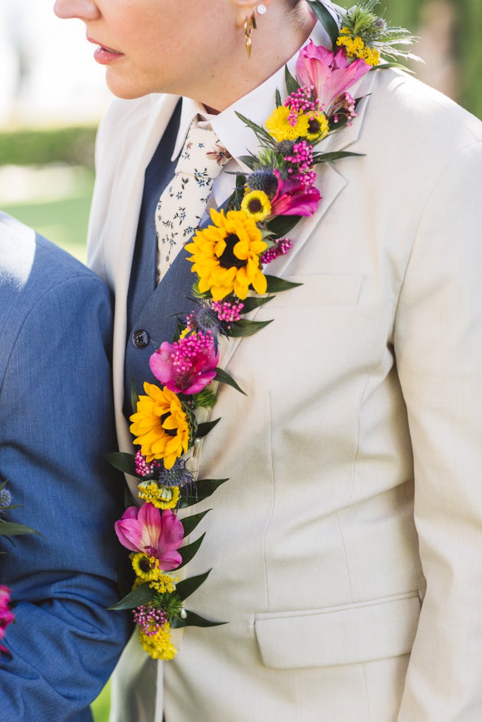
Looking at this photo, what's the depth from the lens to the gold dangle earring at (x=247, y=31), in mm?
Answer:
1075 mm
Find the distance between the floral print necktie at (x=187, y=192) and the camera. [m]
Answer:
1.171 m
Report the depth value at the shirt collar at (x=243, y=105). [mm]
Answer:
1119 mm
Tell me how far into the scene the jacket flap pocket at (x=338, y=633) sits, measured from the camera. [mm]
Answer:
1102 mm
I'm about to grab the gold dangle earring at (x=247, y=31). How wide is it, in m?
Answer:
0.009 m
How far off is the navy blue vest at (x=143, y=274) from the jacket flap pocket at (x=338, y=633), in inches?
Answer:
14.8 in
